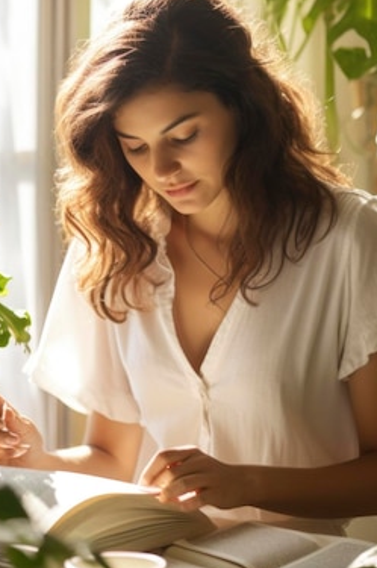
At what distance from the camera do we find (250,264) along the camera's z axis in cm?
203

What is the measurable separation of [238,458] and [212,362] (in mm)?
144

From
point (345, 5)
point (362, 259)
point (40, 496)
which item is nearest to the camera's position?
point (40, 496)

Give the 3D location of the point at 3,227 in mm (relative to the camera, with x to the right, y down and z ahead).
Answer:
(-355, -107, 2656)

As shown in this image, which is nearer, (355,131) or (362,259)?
(362,259)

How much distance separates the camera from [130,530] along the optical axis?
4.67ft

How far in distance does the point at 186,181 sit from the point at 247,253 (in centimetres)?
17

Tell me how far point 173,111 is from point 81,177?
0.92ft

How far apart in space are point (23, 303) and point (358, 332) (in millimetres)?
938

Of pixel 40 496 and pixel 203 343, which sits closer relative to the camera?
pixel 40 496

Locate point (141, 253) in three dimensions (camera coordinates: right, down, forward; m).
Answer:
(-0.07, -0.05, 2.12)

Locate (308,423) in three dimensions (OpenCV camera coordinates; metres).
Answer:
(0.17, 0.20, 2.00)

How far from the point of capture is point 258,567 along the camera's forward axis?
4.56 feet

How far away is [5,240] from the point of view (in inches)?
105

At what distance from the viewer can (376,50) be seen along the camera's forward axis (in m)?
2.63

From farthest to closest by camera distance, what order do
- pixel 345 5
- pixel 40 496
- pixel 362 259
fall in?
pixel 345 5, pixel 362 259, pixel 40 496

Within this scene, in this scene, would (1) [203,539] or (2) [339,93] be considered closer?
(1) [203,539]

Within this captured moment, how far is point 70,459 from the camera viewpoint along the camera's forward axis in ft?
6.67

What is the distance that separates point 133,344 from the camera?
2.13 metres

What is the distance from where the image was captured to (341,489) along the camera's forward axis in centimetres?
182

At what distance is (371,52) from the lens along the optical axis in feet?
8.62

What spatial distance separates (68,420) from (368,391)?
1039 millimetres

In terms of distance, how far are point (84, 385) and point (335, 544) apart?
804mm
